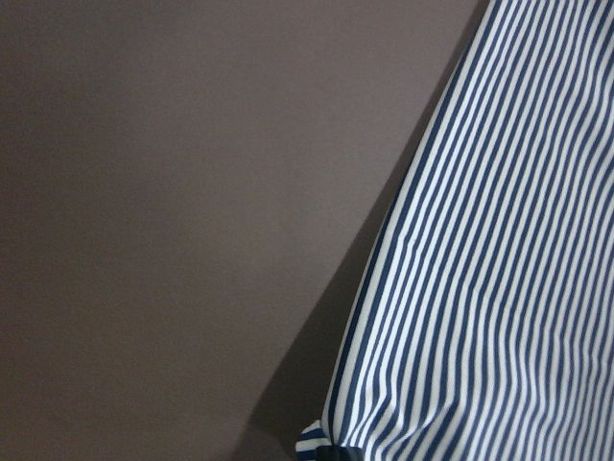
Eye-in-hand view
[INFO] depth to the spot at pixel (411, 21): 0.22 m
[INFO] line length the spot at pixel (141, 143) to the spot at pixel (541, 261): 0.20 m
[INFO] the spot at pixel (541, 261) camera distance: 0.23 m
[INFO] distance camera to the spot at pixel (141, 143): 0.17 m
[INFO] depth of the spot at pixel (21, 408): 0.15 m
